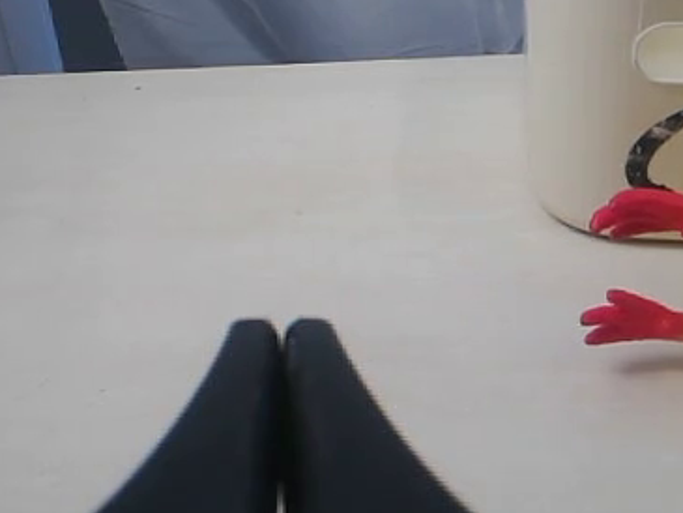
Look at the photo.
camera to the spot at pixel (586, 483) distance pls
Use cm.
36.2 cm.
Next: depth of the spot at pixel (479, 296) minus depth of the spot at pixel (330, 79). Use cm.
-20.9 cm.
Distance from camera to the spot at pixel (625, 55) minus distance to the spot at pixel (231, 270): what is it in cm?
-6.6 cm.
